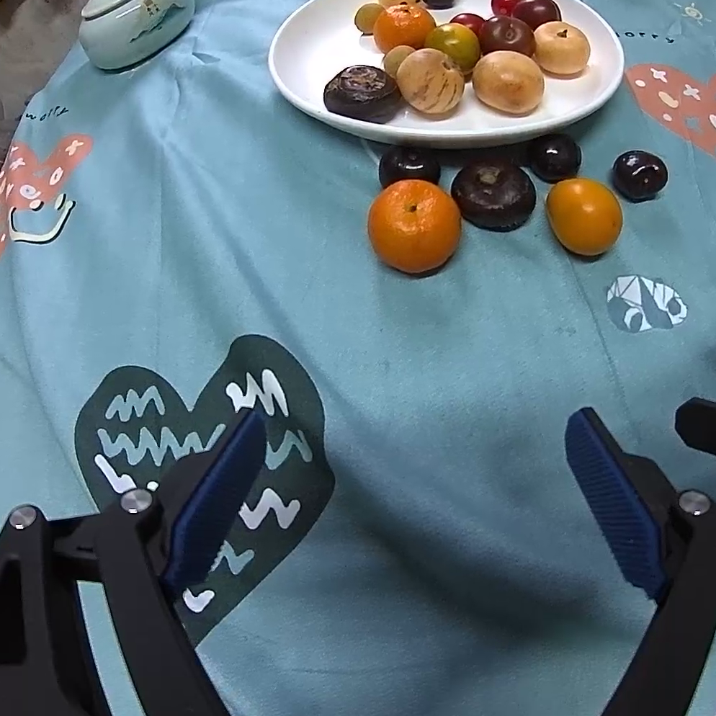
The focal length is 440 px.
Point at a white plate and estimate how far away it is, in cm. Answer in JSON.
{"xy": [315, 41], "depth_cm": 30.7}
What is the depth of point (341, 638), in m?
0.14
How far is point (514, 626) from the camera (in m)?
0.14
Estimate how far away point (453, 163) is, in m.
0.25
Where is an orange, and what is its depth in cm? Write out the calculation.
Location: (415, 220)
Edge pixels: (370, 207), (457, 244)
Apparent size = sqrt((457 - 370)^2 + (244 - 207)^2) = 95 px
True size: about 4.4 cm
Distance from the camera = focal length * true size / apparent size = 440 * 4.4 / 95 = 20.4 cm
